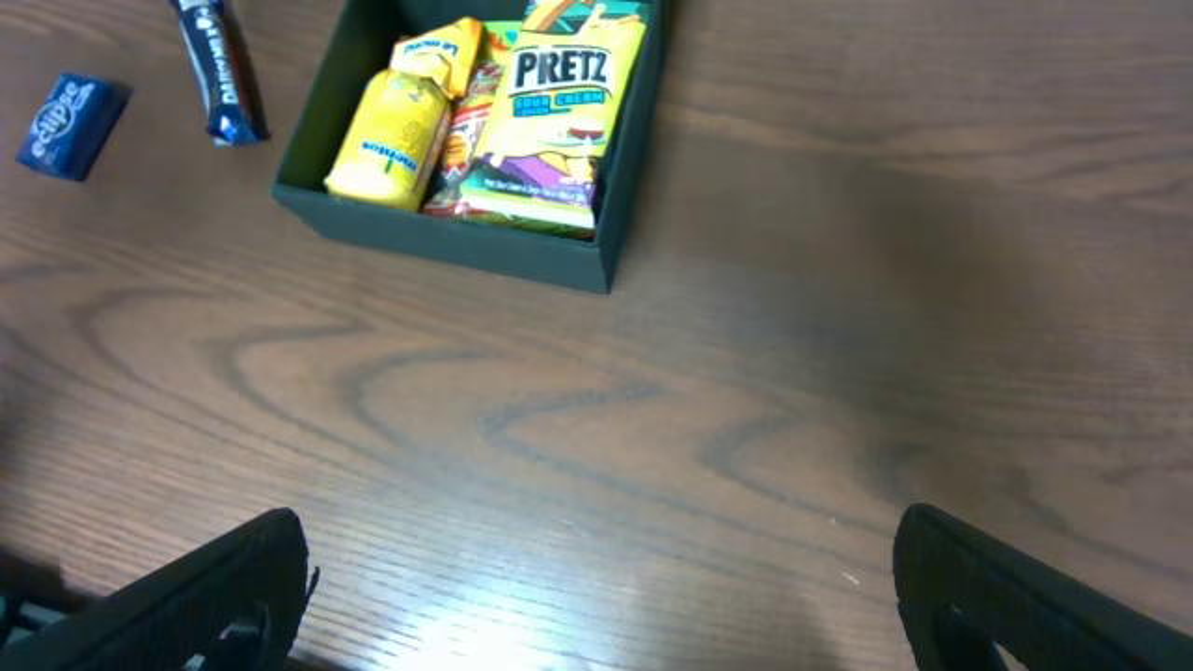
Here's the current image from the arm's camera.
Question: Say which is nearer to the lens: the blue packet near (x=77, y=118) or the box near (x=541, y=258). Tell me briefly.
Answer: It's the box.

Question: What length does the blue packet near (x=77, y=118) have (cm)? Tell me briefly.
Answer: It measures roughly 7.9 centimeters.

